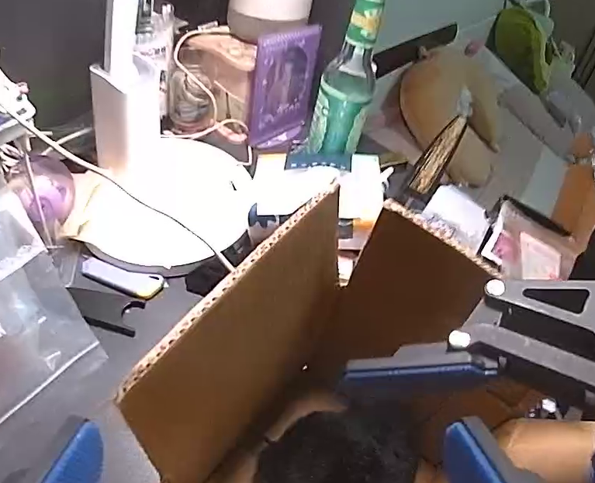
which one closer to camera, the point at (112, 426) or the point at (247, 299)?
[a] the point at (112, 426)
[b] the point at (247, 299)
[b] the point at (247, 299)
From the camera's point of view, is the point at (446, 122) more than 0.65 m away?
[a] No
[b] Yes
[b] Yes
How far from the camera would you say the point at (60, 164) is?
[a] 0.390 m
[b] 0.259 m
[c] 0.172 m
[a] 0.390 m
Compute the depth of the point at (527, 85) in camera coordinates.
[a] 1.334 m
[b] 2.456 m
[a] 1.334 m
which one is more distant the point at (378, 232) or the point at (17, 358)
[a] the point at (17, 358)
[b] the point at (378, 232)
[a] the point at (17, 358)
If you measured straight from the point at (112, 426) to the point at (378, 232) with a ruler, what would you get?
[a] 0.453 m
[b] 0.227 m
[b] 0.227 m
